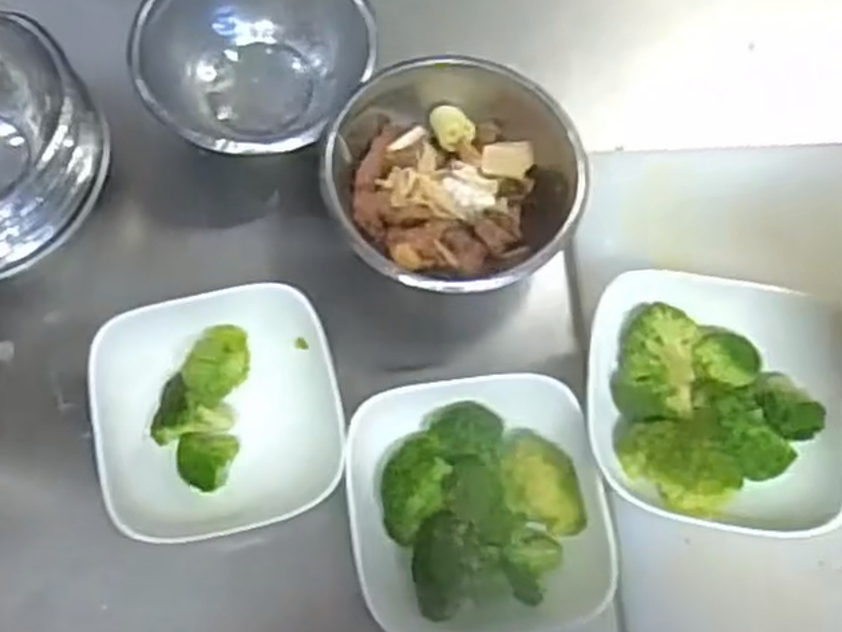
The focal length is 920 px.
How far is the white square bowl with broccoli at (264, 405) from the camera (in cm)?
57.8
